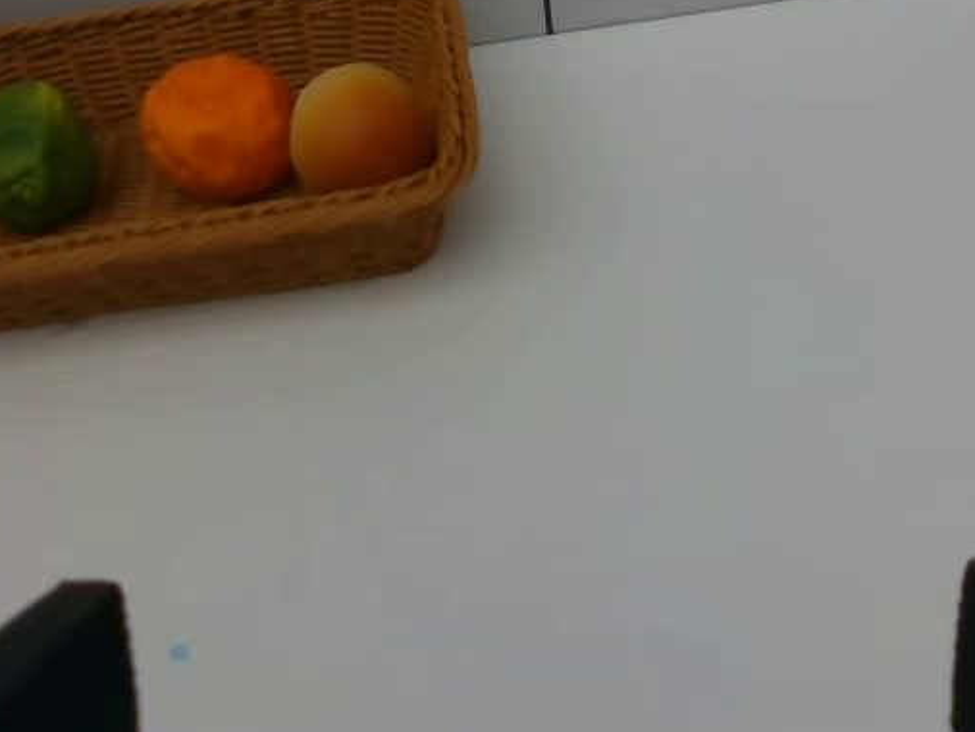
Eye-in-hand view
* **required lateral move for the orange-tan basket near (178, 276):** Left.
* **fingertips to the orange-tan basket along approach axis:** 15.7 inches.
